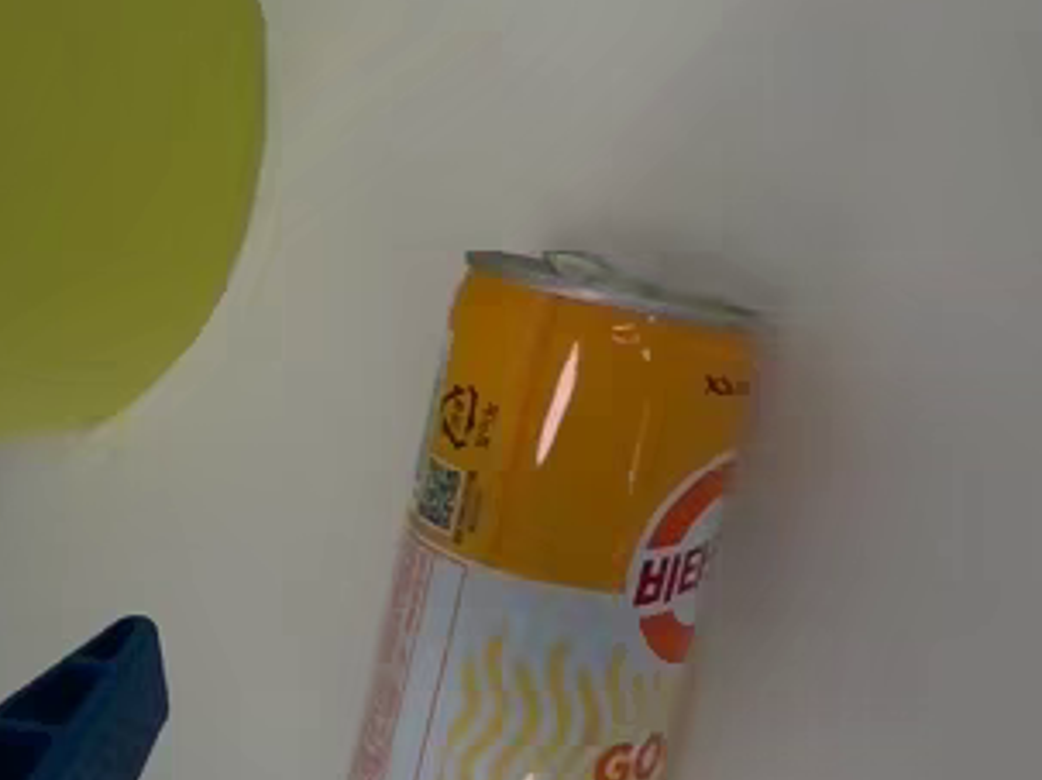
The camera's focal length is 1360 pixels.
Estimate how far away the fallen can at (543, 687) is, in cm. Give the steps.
True size ≈ 5.0 cm
Edge pixels: (378, 651), (677, 717)
Apparent size = √((677 - 378)² + (717 - 651)²) = 306 px
Distance = focal length · true size / apparent size = 1360 · 5.0 / 306 = 22.2 cm
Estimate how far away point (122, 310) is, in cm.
30.7
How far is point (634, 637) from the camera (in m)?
0.212
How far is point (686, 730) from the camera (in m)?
0.245
